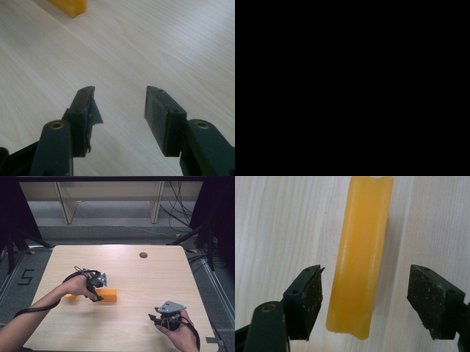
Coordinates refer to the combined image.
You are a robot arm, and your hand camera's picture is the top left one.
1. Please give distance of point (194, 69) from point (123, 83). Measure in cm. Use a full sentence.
The distance from point (194, 69) to point (123, 83) is 9.6 cm.
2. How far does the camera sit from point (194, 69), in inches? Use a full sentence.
The depth of point (194, 69) is 8.3 in.
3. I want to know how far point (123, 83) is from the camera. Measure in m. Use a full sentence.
Point (123, 83) sits 0.185 m from the camera.
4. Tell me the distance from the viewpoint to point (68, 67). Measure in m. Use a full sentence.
Point (68, 67) sits 0.186 m from the camera.
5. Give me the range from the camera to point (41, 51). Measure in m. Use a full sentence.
Measured from the camera, point (41, 51) is 0.191 m away.
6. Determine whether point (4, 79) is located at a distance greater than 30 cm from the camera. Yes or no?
No
